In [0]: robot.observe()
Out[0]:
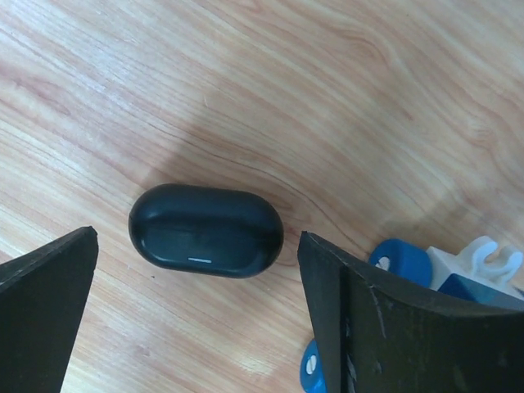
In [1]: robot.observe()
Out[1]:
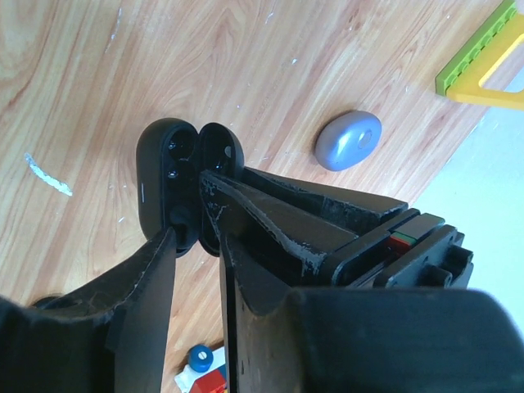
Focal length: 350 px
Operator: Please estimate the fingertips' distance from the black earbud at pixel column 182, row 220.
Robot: 17 mm
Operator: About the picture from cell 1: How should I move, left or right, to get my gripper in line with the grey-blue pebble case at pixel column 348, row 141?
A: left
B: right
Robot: B
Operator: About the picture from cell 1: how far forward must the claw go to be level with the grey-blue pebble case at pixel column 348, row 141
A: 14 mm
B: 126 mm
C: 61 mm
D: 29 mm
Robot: B
